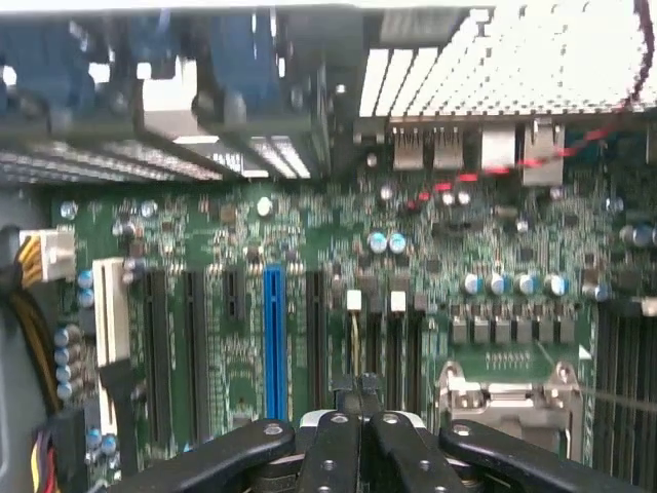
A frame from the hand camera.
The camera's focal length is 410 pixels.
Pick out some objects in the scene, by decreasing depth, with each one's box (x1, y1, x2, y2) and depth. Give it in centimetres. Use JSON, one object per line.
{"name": "cylindrical capacitor", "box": [54, 345, 81, 366], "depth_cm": 20.2}
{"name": "cylindrical capacitor", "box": [53, 324, 82, 348], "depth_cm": 20.2}
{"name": "black memory slot", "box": [144, 271, 171, 447], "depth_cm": 20.2}
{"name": "black memory slot", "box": [385, 313, 403, 410], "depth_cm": 20.1}
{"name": "cylindrical capacitor", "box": [77, 289, 94, 308], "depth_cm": 19.9}
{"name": "cylindrical capacitor", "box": [77, 270, 93, 290], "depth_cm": 19.8}
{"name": "black memory slot", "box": [184, 271, 210, 444], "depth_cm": 19.8}
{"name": "blue expansion slot", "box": [263, 265, 287, 420], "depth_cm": 19.7}
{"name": "black memory slot", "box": [305, 271, 327, 410], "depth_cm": 19.5}
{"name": "cylindrical capacitor", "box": [368, 232, 388, 254], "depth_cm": 19.3}
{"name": "white connector slot", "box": [92, 258, 130, 434], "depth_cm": 19.3}
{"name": "cylindrical capacitor", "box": [463, 273, 484, 295], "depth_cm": 19.3}
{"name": "cylindrical capacitor", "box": [388, 233, 407, 255], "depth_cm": 19.3}
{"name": "cylindrical capacitor", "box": [544, 274, 568, 297], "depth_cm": 19.2}
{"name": "cylindrical capacitor", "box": [514, 273, 537, 296], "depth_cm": 19.2}
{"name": "cylindrical capacitor", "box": [582, 283, 611, 303], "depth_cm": 19.1}
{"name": "small white connector", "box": [20, 229, 76, 282], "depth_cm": 19.0}
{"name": "cylindrical capacitor", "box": [619, 225, 653, 249], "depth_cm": 18.9}
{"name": "small white connector", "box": [346, 290, 362, 312], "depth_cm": 18.5}
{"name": "small white connector", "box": [390, 291, 407, 312], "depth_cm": 18.4}

